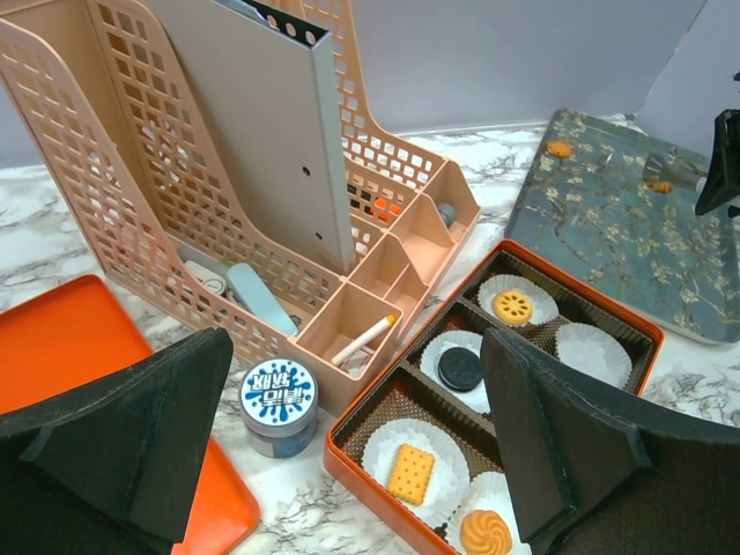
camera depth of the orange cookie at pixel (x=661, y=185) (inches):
29.0
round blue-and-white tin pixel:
(x=279, y=399)
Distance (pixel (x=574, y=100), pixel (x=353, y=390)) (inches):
29.1
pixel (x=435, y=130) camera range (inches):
30.3
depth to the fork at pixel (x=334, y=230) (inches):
Not found.
